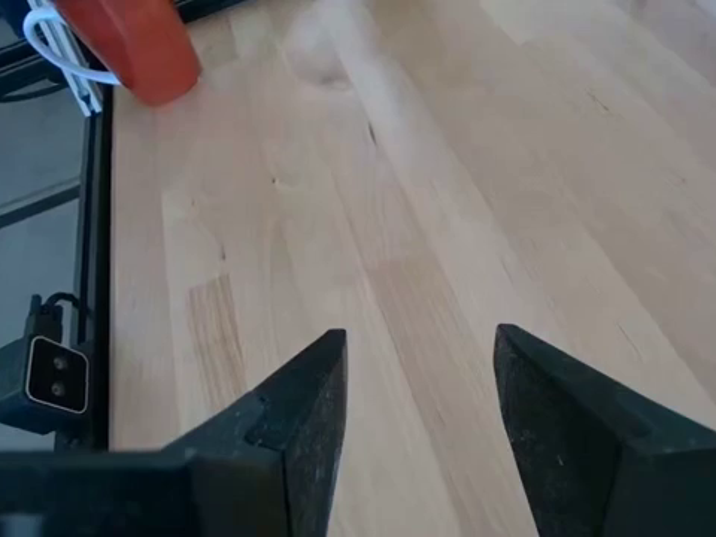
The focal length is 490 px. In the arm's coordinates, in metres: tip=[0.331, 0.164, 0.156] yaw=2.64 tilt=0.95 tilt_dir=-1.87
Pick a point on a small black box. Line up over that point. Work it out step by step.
Small black box: pixel (39, 378)
Where the gripper would land: (485, 479)
Error right in the picture ≈ -0.246 m
Error up in the picture ≈ 0.055 m
Picture right, in the arm's axes = (cos(yaw), sin(yaw)) = (cos(2.64), sin(2.64)) = (-0.877, 0.481)
Picture up, in the arm's axes = (-sin(yaw), cos(yaw)) = (-0.481, -0.877)
Move = error right × picture right + error up × picture up = -0.246 × (-0.877, 0.481) + 0.055 × (-0.481, -0.877) = (0.189, -0.167) m
Target = tip + move = (0.331, 0.164) + (0.189, -0.167) = (0.520, -0.003) m
Distance to move = √(0.189² + (-0.167)²) = 0.252 m
Lined up to begin with (within 0.02 m)? 0.252 ≥ 0.02, so no
